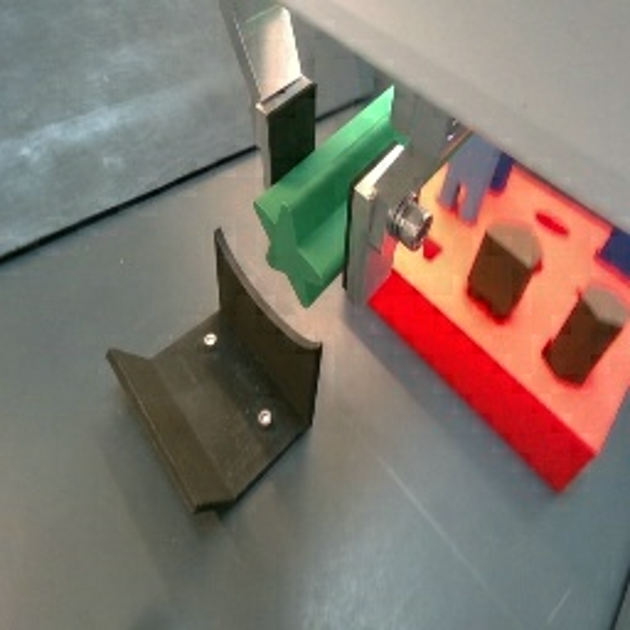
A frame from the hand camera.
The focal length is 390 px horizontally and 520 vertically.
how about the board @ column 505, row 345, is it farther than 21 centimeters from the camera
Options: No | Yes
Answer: Yes
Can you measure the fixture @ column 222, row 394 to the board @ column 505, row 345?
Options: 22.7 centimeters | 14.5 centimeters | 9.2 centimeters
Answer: 22.7 centimeters
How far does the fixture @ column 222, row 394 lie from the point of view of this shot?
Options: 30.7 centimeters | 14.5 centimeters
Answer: 30.7 centimeters
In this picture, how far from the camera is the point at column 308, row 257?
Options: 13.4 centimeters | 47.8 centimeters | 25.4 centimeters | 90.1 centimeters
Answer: 13.4 centimeters
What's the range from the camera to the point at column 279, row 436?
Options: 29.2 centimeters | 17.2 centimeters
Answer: 29.2 centimeters
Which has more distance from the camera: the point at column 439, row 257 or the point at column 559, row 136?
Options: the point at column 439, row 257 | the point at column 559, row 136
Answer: the point at column 439, row 257
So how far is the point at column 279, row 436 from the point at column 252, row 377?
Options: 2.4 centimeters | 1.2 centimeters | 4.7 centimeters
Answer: 4.7 centimeters
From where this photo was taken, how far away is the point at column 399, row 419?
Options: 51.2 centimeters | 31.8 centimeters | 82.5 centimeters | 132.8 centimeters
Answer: 31.8 centimeters
